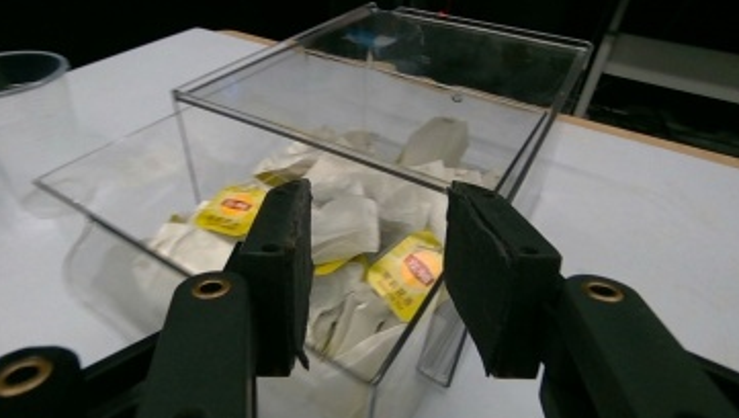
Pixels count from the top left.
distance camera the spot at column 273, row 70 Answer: 24.3 centimetres
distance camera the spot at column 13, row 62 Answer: 27.0 centimetres
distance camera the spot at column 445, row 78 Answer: 32.1 centimetres
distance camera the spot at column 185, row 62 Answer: 50.3 centimetres
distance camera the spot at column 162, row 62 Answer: 49.9 centimetres
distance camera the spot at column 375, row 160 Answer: 16.1 centimetres
